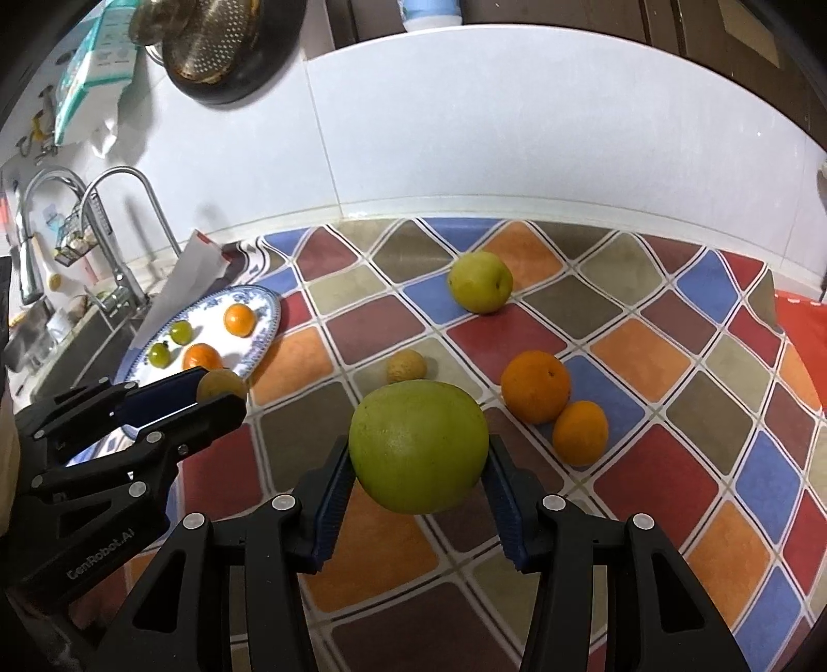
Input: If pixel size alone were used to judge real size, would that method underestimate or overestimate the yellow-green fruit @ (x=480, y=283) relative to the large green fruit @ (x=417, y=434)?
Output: Underestimate.
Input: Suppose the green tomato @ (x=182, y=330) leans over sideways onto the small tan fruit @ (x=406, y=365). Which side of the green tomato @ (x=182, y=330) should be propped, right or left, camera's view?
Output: Right.
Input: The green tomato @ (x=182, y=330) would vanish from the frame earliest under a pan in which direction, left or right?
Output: Right.
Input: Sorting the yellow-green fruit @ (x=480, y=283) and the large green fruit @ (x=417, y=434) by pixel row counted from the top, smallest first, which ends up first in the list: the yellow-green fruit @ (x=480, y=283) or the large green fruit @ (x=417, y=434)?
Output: The yellow-green fruit.
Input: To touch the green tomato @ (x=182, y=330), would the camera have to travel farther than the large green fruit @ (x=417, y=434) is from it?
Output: Yes.
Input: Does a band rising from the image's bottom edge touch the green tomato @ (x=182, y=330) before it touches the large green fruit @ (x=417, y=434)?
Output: No.
